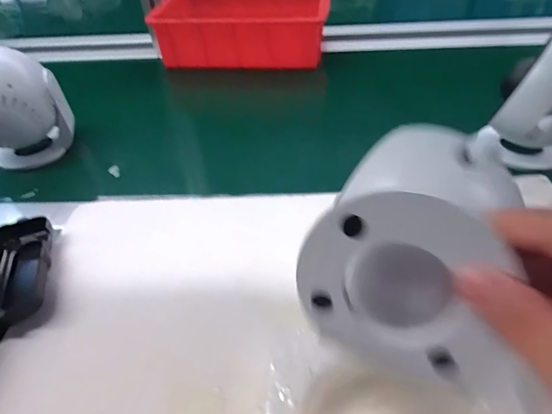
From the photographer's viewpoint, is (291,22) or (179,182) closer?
(291,22)

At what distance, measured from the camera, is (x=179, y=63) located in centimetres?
63.4

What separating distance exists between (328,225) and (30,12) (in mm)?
1315

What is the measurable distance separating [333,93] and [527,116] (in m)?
0.488

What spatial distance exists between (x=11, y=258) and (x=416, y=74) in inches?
30.67

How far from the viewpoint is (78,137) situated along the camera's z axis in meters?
0.705

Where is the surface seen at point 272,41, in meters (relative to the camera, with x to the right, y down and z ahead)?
(-0.005, -0.263, 0.603)

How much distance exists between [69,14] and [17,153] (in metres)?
0.901

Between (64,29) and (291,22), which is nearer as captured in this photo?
(291,22)

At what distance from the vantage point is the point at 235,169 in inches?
36.29

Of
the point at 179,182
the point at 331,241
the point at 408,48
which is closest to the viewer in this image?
the point at 331,241

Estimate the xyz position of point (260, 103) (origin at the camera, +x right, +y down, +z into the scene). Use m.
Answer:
(-0.035, -0.230, 0.848)

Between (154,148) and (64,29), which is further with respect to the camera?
(64,29)

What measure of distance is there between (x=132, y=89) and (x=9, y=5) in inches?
25.58

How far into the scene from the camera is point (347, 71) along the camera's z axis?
0.803m

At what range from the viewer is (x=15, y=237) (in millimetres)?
366

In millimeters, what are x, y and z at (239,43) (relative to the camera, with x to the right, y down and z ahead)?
(-60, -265, 617)

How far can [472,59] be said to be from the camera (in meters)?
0.763

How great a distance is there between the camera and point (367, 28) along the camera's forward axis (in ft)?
2.757

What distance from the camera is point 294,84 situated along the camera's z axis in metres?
0.821

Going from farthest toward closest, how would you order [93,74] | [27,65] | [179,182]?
[179,182] → [93,74] → [27,65]

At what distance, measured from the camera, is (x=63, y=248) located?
371 millimetres
